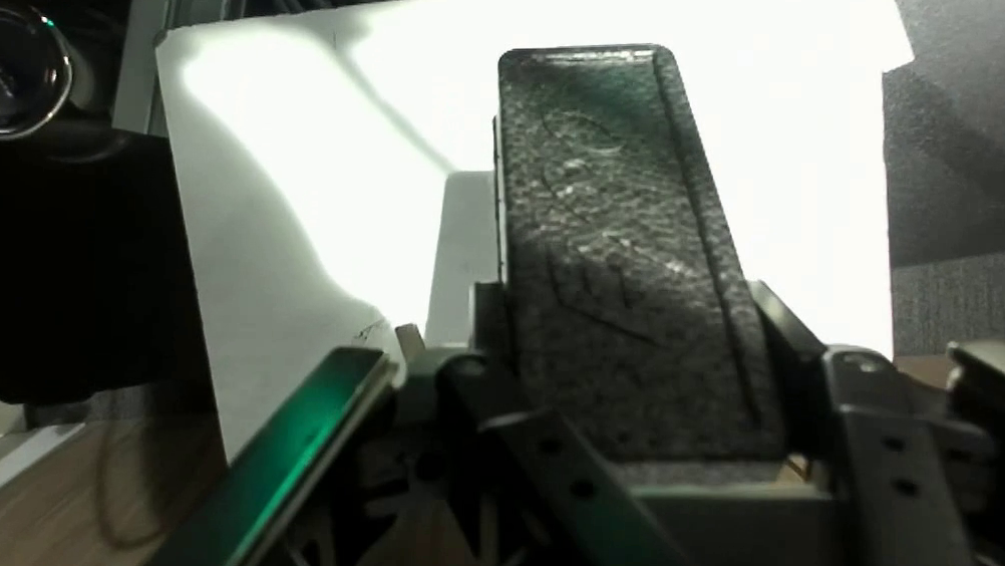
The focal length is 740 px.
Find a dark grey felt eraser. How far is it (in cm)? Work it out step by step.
Location: (596, 161)
Edge pixels: (507, 294), (732, 241)
Apparent span = √((732 - 507)² + (294 - 241)²) = 231 px
Real span ≈ 4.9 cm
Depth = focal length · real span / apparent span = 740 · 4.9 / 231 = 15.7 cm
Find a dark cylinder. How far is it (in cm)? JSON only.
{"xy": [1, 70], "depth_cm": 28.5}
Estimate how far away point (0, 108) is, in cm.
28.6
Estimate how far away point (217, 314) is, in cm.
32.1
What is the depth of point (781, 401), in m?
0.137
